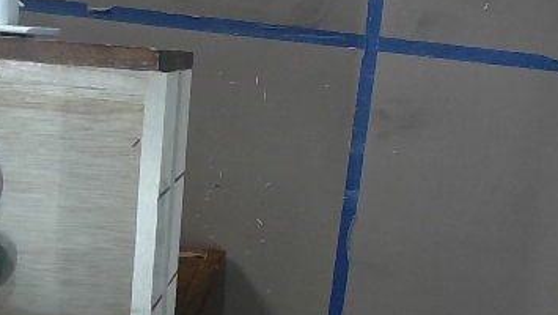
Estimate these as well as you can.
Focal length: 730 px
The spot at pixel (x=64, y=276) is 127 millimetres above the table.
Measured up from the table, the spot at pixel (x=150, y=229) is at 166 millimetres.
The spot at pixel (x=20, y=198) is 126 millimetres above the table.
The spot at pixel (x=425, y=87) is 0 millimetres above the table.
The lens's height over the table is 485 millimetres.
